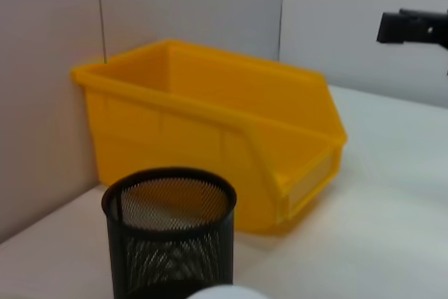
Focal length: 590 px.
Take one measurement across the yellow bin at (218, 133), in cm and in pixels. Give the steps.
Real size ≈ 24.5 cm
Opposite edges: (85, 101), (339, 167)
Apparent size = √((339 - 85)² + (167 - 101)²) = 262 px
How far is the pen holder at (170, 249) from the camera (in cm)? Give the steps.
Real size ≈ 7.4 cm
Opposite edges: (112, 271), (232, 257)
Apparent size = √((232 - 112)² + (271 - 257)²) = 121 px
Distance = focal length × real size / apparent size = 590 × 7.4 / 121 = 36.1 cm
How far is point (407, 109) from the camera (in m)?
0.83
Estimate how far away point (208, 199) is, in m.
0.40
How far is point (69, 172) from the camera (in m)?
0.55
